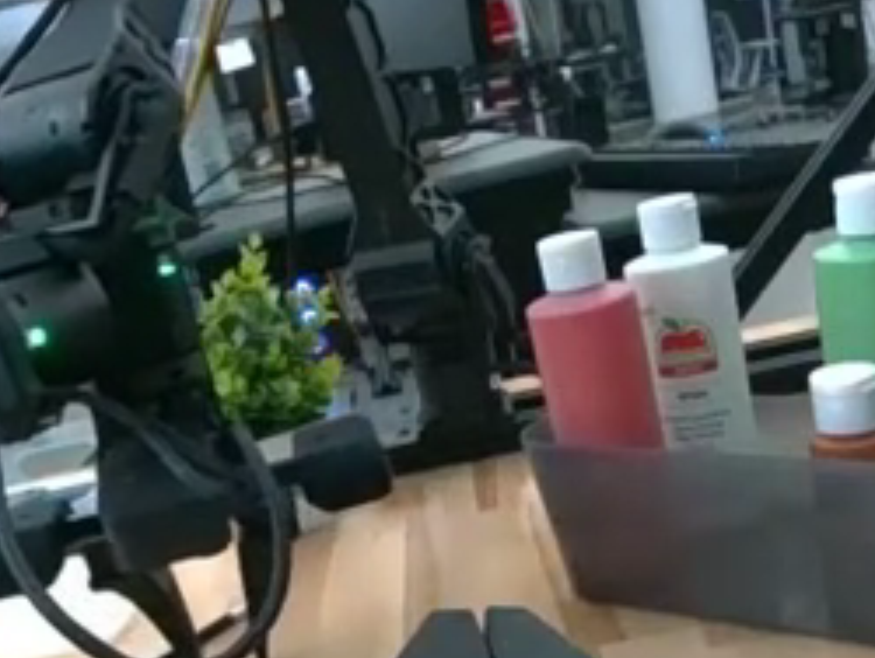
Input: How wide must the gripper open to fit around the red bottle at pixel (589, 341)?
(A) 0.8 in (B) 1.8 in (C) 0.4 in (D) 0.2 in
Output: B
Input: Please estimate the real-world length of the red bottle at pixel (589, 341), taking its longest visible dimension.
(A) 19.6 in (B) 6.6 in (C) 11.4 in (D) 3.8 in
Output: D
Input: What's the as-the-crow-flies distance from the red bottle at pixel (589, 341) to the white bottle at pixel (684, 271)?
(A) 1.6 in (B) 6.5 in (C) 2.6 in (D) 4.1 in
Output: C
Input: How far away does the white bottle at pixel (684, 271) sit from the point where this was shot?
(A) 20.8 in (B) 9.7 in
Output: A
